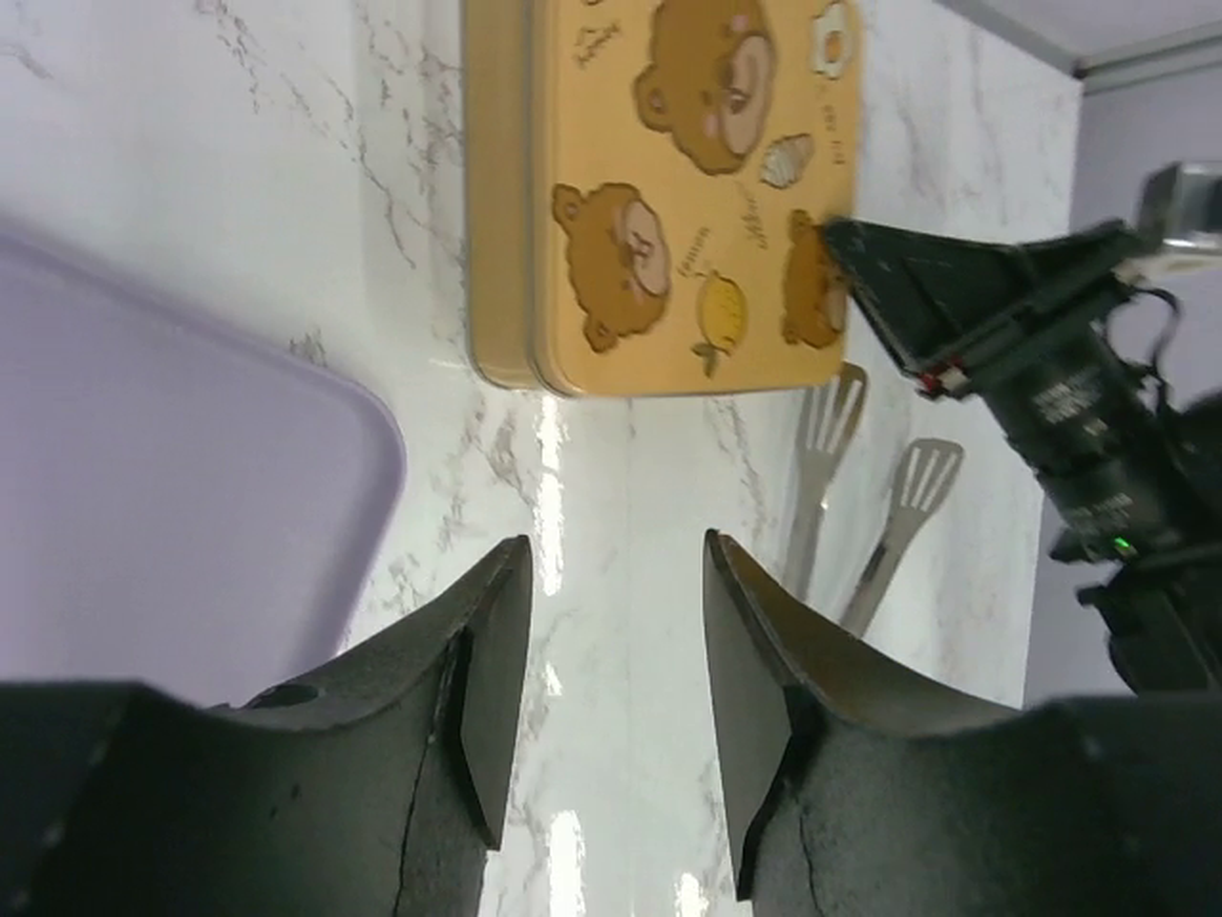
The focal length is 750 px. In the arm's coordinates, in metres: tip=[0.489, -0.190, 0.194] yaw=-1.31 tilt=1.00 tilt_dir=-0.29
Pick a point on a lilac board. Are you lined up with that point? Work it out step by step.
Lilac board: at (201, 486)
Spot straight below the gripper: (337, 484)
Offset right in the picture ≈ -0.046 m
Offset up in the picture ≈ 0.003 m
Picture right, in the arm's axes = (cos(yaw), sin(yaw)) = (cos(-1.31), sin(-1.31)) = (0.258, -0.966)
Picture up, in the arm's axes = (-sin(yaw), cos(yaw)) = (0.966, 0.258)
Move = offset right × picture right + offset up × picture up = -0.046 × (0.258, -0.966) + 0.003 × (0.966, 0.258) = (-0.009, 0.045) m
Target = tip + move = (0.489, -0.190) + (-0.009, 0.045) = (0.480, -0.145) m
Distance to move = √((-0.009)² + 0.045²) = 0.046 m
Lined up (within 0.02 m)? 0.046 ≥ 0.02, so no
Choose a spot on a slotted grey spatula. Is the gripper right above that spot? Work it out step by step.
Slotted grey spatula: at (930, 463)
Spot straight below the gripper: (337, 484)
Offset right in the picture ≈ 0.412 m
Offset up in the picture ≈ -0.017 m (as if seen from straight overhead; perspective puts the point's pixel above the landing spot)
Picture right, in the arm's axes = (cos(yaw), sin(yaw)) = (cos(-1.31), sin(-1.31)) = (0.258, -0.966)
Picture up, in the arm's axes = (-sin(yaw), cos(yaw)) = (0.966, 0.258)
Move = offset right × picture right + offset up × picture up = 0.412 × (0.258, -0.966) + (-0.017) × (0.966, 0.258) = (0.090, -0.402) m
Target = tip + move = (0.489, -0.190) + (0.090, -0.402) = (0.579, -0.592) m
Distance to move = √(0.090² + (-0.402)²) = 0.412 m
Lined up (within 0.02 m)? 0.412 ≥ 0.02, so no
